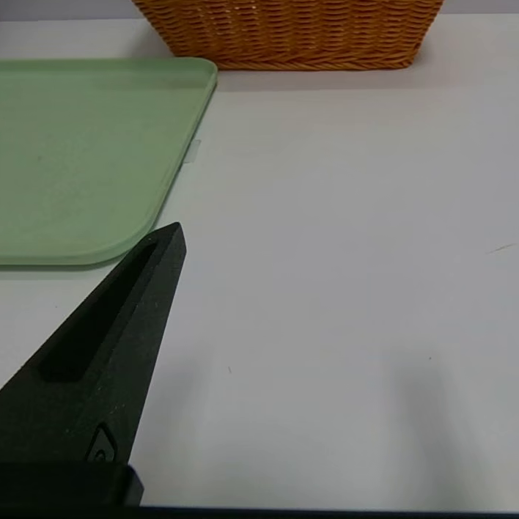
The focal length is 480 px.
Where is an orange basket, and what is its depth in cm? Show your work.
Location: (256, 30)
Edges: (157, 30), (427, 30)
Apparent size = 427 − 157 = 270 px
Physical size ≈ 23.5 cm
Distance from the camera = focal length × physical size ÷ apparent size = 480 × 23.5 ÷ 270 = 41.8 cm
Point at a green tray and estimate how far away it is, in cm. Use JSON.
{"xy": [17, 153], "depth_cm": 34.0}
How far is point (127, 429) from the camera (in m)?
0.089
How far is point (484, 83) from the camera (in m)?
0.423
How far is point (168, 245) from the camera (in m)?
0.115
